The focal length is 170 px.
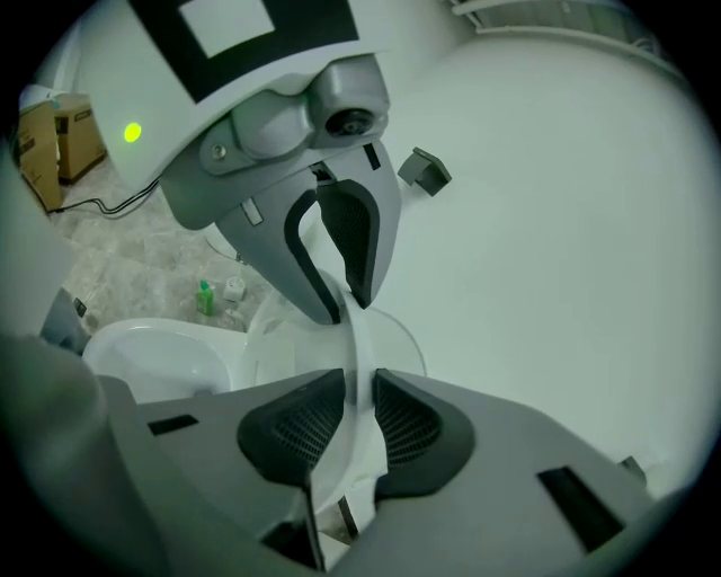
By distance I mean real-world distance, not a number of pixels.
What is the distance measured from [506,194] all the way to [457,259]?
10.18 inches

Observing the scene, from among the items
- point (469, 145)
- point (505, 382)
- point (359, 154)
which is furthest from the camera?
point (469, 145)

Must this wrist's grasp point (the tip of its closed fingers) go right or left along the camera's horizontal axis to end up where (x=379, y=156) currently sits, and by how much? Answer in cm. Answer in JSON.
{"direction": "right", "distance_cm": 2.1}

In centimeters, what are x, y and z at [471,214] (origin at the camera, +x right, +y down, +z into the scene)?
(34.9, -22.5, 45.6)

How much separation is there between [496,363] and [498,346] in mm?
42

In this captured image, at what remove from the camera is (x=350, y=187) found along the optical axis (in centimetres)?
10.9

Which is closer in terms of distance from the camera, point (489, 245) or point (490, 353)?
point (490, 353)

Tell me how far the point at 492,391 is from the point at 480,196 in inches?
22.10

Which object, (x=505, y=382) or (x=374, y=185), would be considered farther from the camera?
(x=505, y=382)

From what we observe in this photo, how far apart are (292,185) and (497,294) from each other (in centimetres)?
48.6

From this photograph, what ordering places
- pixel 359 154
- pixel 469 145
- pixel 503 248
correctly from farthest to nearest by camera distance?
1. pixel 469 145
2. pixel 503 248
3. pixel 359 154

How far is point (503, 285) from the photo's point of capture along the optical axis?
14.17 inches

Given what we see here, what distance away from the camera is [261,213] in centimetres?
8.8

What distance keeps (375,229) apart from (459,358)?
440 mm

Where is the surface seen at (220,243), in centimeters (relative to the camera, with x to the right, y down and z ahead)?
(-92.4, -28.0, 92.0)

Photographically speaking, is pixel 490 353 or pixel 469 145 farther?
pixel 469 145

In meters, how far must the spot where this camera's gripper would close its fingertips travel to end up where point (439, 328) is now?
0.430

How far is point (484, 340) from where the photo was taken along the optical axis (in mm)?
363

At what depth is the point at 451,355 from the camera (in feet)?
1.363

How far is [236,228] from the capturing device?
3.30 inches

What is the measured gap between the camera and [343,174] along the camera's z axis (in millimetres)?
102

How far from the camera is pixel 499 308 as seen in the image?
356mm

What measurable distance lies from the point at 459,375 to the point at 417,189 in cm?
69.2

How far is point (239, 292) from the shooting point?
0.830m

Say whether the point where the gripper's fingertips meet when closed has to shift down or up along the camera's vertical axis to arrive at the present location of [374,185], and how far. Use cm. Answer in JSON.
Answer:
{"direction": "up", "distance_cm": 12.7}

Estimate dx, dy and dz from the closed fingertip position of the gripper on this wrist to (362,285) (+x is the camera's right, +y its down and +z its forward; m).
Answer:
(0.008, -0.054, 0.036)

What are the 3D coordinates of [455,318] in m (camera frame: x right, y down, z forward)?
(0.265, 0.089, 0.433)
